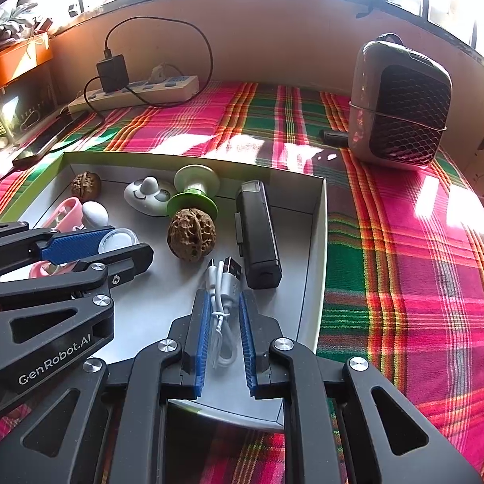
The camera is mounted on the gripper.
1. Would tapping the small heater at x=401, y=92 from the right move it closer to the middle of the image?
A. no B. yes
B
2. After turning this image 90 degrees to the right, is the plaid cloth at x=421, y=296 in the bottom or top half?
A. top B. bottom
B
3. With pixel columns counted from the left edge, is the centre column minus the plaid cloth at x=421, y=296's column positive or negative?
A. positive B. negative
B
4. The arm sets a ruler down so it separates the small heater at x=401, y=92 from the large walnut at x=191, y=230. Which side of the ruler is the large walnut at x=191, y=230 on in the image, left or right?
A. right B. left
B
